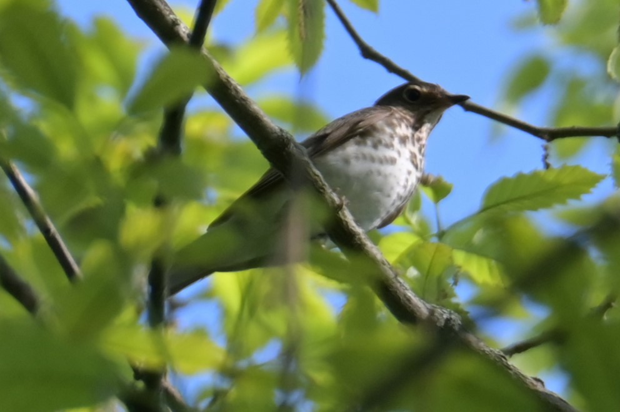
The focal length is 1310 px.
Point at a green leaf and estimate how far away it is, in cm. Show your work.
Position in the image: (539, 190)
Opposite edges: (482, 201), (602, 176)
Apparent size = sqrt((602 - 482)**2 + (201 - 176)**2) = 123 px
Actual size ~ 5.3 cm
Distance = focal length * actual size / apparent size = 1310 * 5.3 / 123 = 56.4 cm
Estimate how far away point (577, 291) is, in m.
0.366
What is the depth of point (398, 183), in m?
0.766
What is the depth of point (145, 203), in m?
0.405
